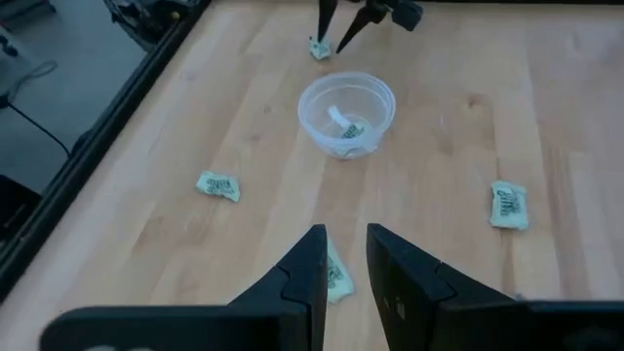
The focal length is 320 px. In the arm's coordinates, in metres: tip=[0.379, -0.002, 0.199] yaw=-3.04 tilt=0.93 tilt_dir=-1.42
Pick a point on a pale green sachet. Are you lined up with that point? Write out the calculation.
Pale green sachet: at (215, 184)
Where the gripper would land, going straight down: (345, 326)
Gap right in the image ≈ -0.142 m
Gap up in the image ≈ 0.155 m
Image right, in the arm's axes = (cos(yaw), sin(yaw)) = (cos(-3.04), sin(-3.04)) = (-0.995, -0.101)
Image up, in the arm's axes = (-sin(yaw), cos(yaw)) = (0.101, -0.995)
Move = gap right * image right + gap up * image up = -0.142 * (-0.995, -0.101) + 0.155 * (0.101, -0.995) = (0.157, -0.140) m
New position = tip + move = (0.379, -0.002) + (0.157, -0.140) = (0.536, -0.142) m
Length of the move = sqrt(0.157^2 + (-0.140)^2) = 0.210 m
Lined up (within 0.02 m)? 0.210 >= 0.02, so no
